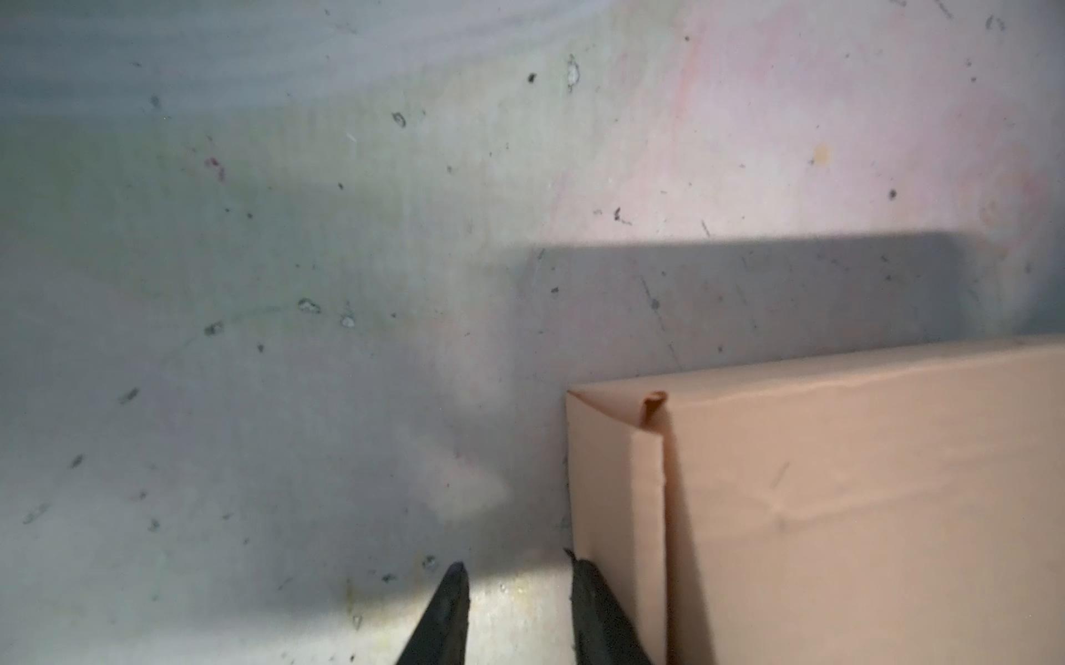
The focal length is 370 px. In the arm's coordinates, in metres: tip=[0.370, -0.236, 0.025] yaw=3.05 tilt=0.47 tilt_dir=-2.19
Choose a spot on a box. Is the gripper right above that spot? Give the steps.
Box: pixel (818, 511)
Where the gripper would land: (511, 542)
Offset right in the image ≈ 0.061 m
Offset up in the image ≈ 0.019 m
Image right, in the arm's axes = (cos(yaw), sin(yaw)) = (cos(3.05), sin(3.05)) = (-0.996, 0.091)
Image up, in the arm's axes = (-sin(yaw), cos(yaw)) = (-0.091, -0.996)
Move = offset right · image right + offset up · image up = 0.061 · (-0.996, 0.091) + 0.019 · (-0.091, -0.996) = (-0.062, -0.013) m
Target = tip + move = (0.370, -0.236) + (-0.062, -0.013) = (0.308, -0.249) m
Distance to move = √((-0.062)² + (-0.013)²) = 0.063 m
Lined up (within 0.02 m)? 0.063 ≥ 0.02, so no
